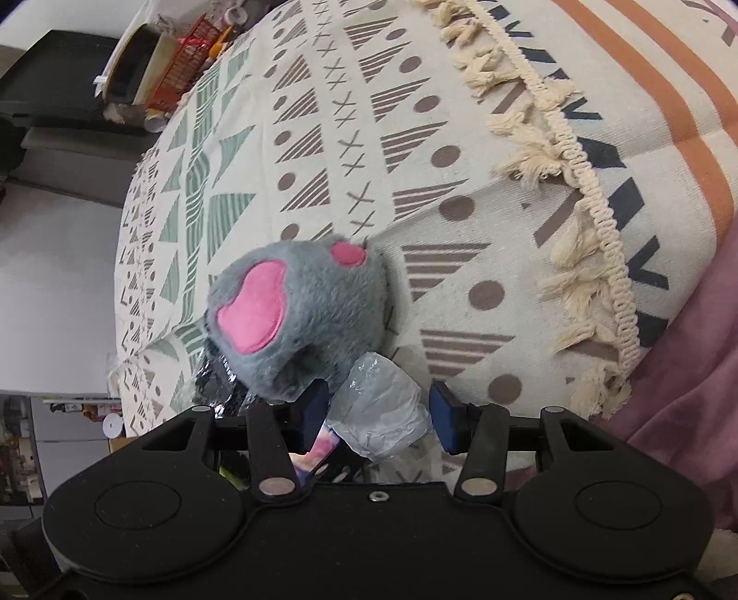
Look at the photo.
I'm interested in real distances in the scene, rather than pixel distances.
The Euclidean distance from the spot at (341, 345) to the spot at (315, 12) measures 35 cm.
The range from the camera to the spot at (365, 87) is 22 cm.
The distance between the lens and the spot at (579, 124) is 12 cm.
Going straight from the spot at (365, 87) to the spot at (122, 261) covers 57 cm.
In camera coordinates, the spot at (151, 197) has a depth of 45 cm.
The camera is separated from the spot at (315, 12) by 26 cm.
The image puts the spot at (341, 345) at a depth of 16 cm.
